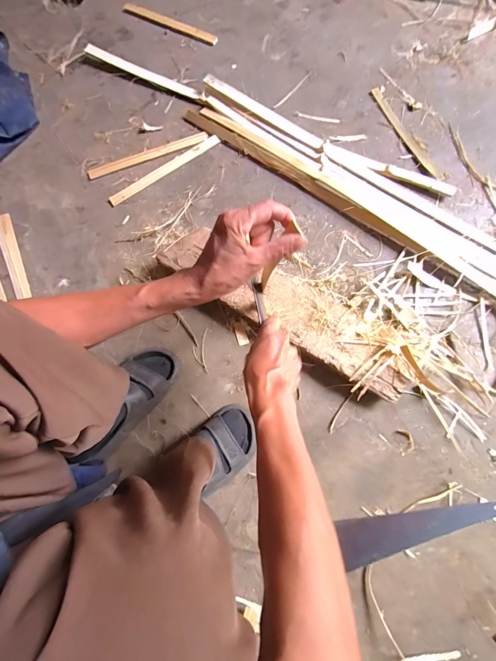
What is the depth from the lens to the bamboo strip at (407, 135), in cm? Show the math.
Edge pixels: (372, 89), (437, 179)
Physical size parallel to the image plane ≈ 27.4 cm
Size in pixels = sqrt((437 - 372)^2 + (179 - 89)^2) = 111 px
Focal length ≈ 300 px
Depth = focal length * physical size / size in pixels = 300 * 27.4 / 111 = 74.1 cm
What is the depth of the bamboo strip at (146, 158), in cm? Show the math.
Edge pixels: (87, 175), (207, 135)
Physical size parallel to the image plane ≈ 31.1 cm
Size in pixels = sqrt((207 - 87)^2 + (175 - 135)^2) = 126 px
Depth = focal length * physical size / size in pixels = 300 * 31.1 / 126 = 74.0 cm
